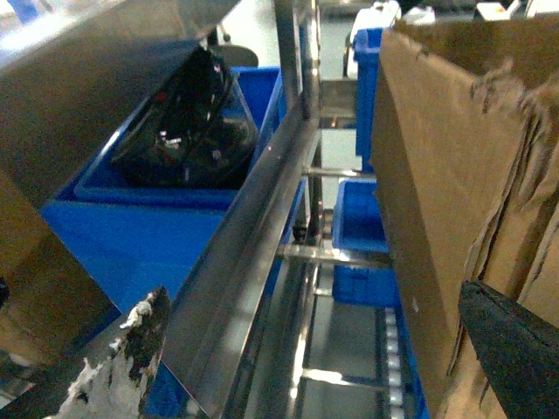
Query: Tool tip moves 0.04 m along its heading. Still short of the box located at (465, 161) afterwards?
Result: yes
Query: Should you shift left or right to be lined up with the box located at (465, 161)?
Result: right
